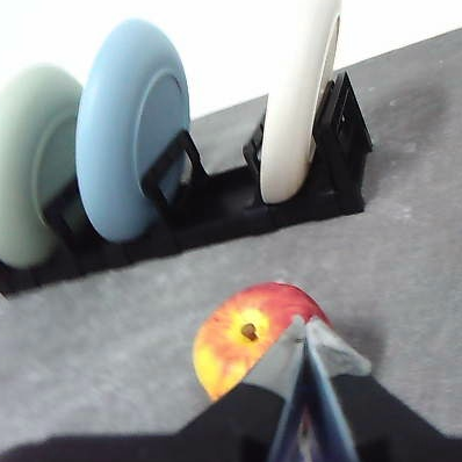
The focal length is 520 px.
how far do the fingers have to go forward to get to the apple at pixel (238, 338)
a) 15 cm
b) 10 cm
b

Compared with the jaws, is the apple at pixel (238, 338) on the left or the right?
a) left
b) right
a

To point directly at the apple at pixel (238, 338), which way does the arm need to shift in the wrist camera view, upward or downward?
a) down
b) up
a

